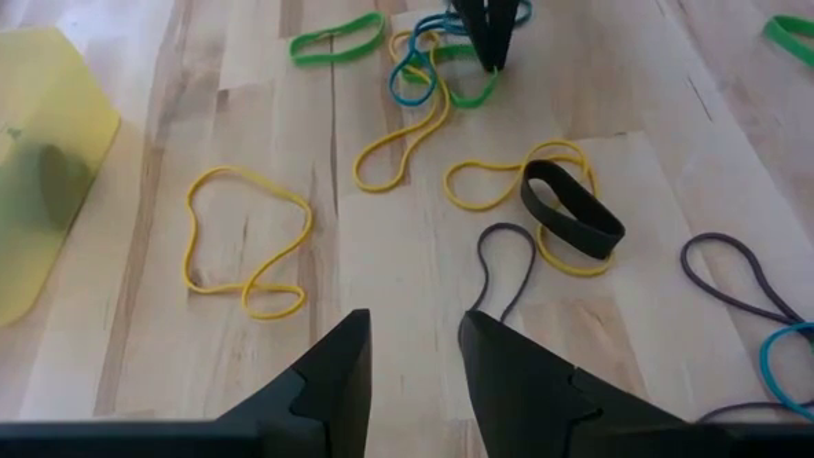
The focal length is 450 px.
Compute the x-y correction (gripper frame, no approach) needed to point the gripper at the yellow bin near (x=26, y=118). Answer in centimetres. 21.2 cm left; 4.1 cm up.
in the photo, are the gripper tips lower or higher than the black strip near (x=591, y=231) Lower.
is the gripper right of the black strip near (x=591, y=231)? No.
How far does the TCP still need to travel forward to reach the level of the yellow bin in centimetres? Approx. 16.6 cm.
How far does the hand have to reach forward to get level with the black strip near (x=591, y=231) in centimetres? Approx. 9.7 cm.
